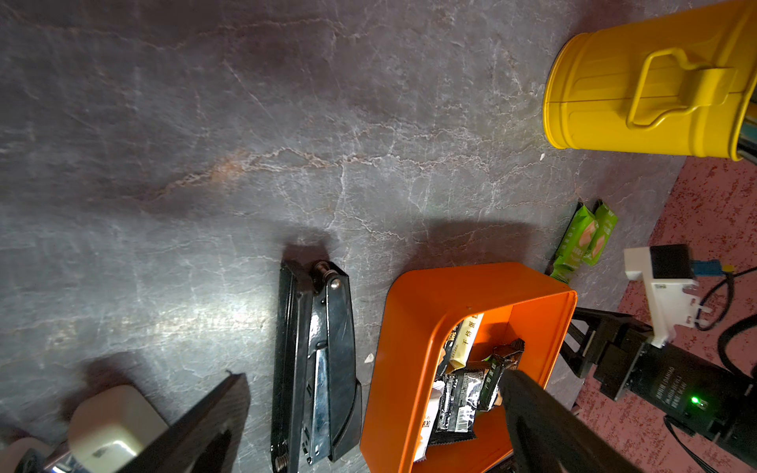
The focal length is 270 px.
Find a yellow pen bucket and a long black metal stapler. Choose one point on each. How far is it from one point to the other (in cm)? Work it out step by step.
Yellow pen bucket: at (650, 86), depth: about 17.5 cm
Long black metal stapler: at (316, 422), depth: about 17.8 cm
Gap across the image: about 30.5 cm
Depth gap = 17.8 - 17.5 = 0.3 cm
Straight-line distance = sqrt(gap across the image^2 + depth gap^2) = sqrt(30.5^2 + 0.3^2) = 30.5 cm
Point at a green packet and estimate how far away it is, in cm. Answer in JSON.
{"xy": [605, 217], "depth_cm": 34.6}
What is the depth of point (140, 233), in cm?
12.1
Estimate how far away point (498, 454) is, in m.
0.279
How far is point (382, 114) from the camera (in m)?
0.163
